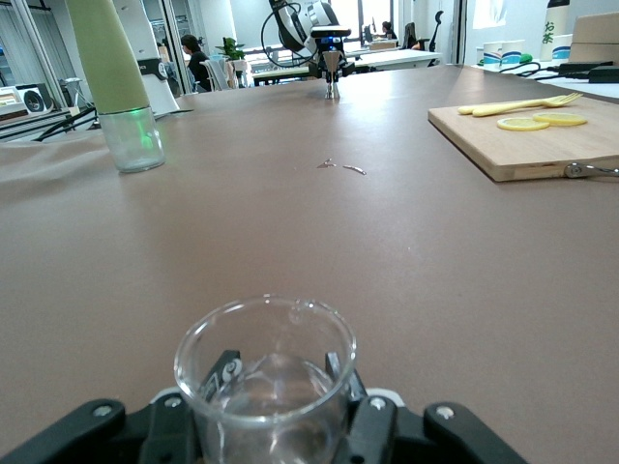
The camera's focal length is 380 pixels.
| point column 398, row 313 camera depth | 201 mm |
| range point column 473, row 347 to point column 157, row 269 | 216 mm |
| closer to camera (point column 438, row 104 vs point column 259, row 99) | point column 438, row 104 |
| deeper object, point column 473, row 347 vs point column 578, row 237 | point column 578, row 237 |
